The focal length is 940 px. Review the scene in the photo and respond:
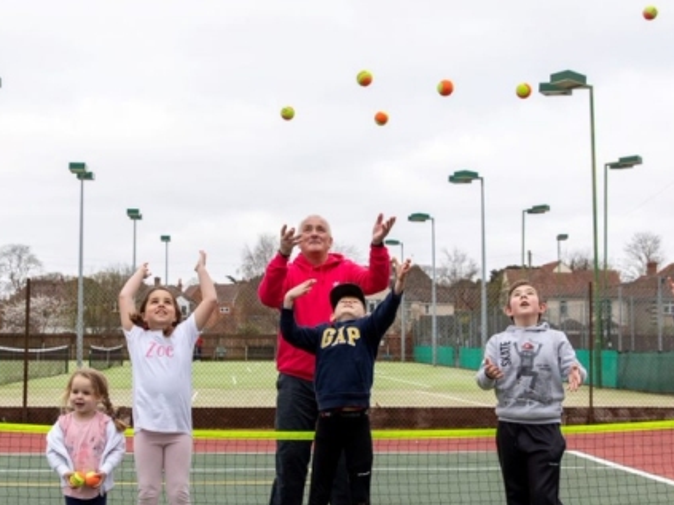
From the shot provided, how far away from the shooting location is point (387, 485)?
9.11 metres

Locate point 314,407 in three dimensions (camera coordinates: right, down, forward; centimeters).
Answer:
(-15, 100, 610)

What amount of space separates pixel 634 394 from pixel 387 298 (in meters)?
18.4

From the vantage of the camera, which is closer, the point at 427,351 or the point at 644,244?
the point at 427,351

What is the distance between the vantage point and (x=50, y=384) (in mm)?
23786

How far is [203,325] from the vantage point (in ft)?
18.4

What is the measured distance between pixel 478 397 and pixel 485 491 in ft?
41.8

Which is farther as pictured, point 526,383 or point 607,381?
point 607,381

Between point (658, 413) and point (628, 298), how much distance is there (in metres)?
9.28

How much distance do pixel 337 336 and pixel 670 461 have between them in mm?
7053

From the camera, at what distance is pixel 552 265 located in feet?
263

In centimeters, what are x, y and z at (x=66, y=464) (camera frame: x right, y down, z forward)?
(-153, 120, 526)

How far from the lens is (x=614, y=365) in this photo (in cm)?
2430

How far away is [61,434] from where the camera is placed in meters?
5.37

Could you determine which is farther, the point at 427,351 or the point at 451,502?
the point at 427,351

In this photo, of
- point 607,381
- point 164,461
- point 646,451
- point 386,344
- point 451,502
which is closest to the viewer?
point 164,461

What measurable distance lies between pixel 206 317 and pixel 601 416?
11802 millimetres

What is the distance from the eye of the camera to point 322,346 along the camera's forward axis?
5475mm

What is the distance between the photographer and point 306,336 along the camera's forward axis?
18.2 feet

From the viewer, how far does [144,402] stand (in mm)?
5305

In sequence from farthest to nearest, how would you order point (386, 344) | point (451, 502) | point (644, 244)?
point (644, 244), point (386, 344), point (451, 502)

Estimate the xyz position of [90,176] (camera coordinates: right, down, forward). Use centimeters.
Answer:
(-644, -199, 2440)

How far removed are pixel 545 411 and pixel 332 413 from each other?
1200mm
